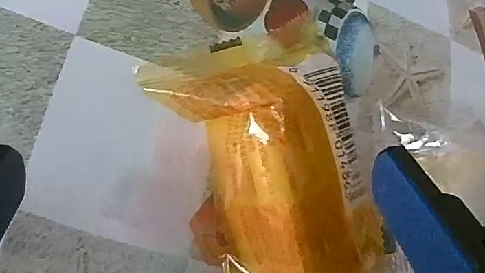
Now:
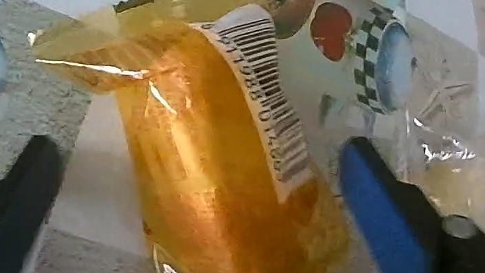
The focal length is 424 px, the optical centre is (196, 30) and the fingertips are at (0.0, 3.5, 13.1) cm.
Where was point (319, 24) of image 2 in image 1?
[274, 16]
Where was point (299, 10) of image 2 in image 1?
[253, 4]
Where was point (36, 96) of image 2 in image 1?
[4, 90]
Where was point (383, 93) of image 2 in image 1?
[344, 81]
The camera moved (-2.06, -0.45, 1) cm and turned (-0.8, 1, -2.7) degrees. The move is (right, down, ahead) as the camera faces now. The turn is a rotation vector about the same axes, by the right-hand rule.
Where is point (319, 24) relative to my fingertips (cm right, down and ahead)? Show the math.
In image 1: (274, 16)
Lens distortion: small
Without the rotation = (274, 16) rotated by (0.8, -1, 2.7) degrees = (267, 14)
Parallax in x = 267 - 319 = -52 px
Pixels from centre = 267 - 196 = 71 px
Depth = (focal length * move right - pixels from centre * move ahead) / parallax = (424 * (-2.06) - 71 * 1) / (-52) = (-873.44 - 71) / (-52) = -944.44 / (-52) = 18.2 cm
Right of the camera: about 5.5 cm
Down from the camera: about -0.3 cm
Offset = (right, down, depth) - fingertips = (5.5, -0.3, 18.2) - (0.0, 3.5, 13.1) = (5.5, -3.8, 5.1) cm
Between the fingers? no
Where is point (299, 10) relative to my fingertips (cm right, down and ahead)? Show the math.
In image 1: (253, 4)
Lens distortion: small
Without the rotation = (253, 4) rotated by (0.8, -1, 2.7) degrees = (247, 1)
Parallax in x = 247 - 299 = -52 px
Pixels from centre = 247 - 196 = 51 px
Depth = (focal length * move right - pixels from centre * move ahead) / parallax = (424 * (-2.06) - 51 * 1) / (-52) = (-873.44 - 51) / (-52) = -924.44 / (-52) = 17.8 cm
Right of the camera = (x - centre x) * depth / focal length = (299 - 196) * 17.8 / 424 = 4.3 cm
Down from the camera = (y - centre y) * depth / focal length = (10 - 30) * 17.8 / 424 = -0.8 cm
Offset = (right, down, depth) - fingertips = (4.3, -0.8, 17.8) - (0.0, 3.5, 13.1) = (4.3, -4.3, 4.7) cm
Between the fingers? no
